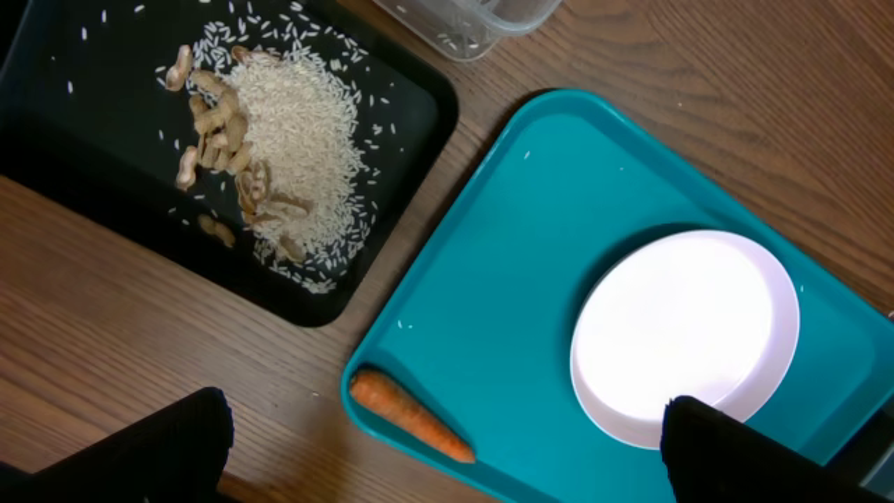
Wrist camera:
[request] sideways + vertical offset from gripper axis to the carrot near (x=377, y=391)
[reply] The sideways and vertical offset from the gripper's axis to the carrot near (x=377, y=391) is 5.3cm left and 17.1cm down.
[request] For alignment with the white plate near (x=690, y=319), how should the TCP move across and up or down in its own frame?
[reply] It's 19.6cm right and 13.7cm down in the gripper's frame.
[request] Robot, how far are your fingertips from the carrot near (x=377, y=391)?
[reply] Something like 26.1cm.
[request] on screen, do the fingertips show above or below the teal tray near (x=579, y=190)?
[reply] The fingertips appear below the teal tray near (x=579, y=190) in the camera image.
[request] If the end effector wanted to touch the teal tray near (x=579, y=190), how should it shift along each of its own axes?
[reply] The TCP reaches the teal tray near (x=579, y=190) after a tool-frame translation of 9.5cm right, 3.3cm down and 24.7cm forward.
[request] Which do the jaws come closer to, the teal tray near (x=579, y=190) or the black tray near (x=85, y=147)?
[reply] Go with the teal tray.
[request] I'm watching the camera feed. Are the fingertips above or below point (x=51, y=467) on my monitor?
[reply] The fingertips appear above point (x=51, y=467) in the 2D image.
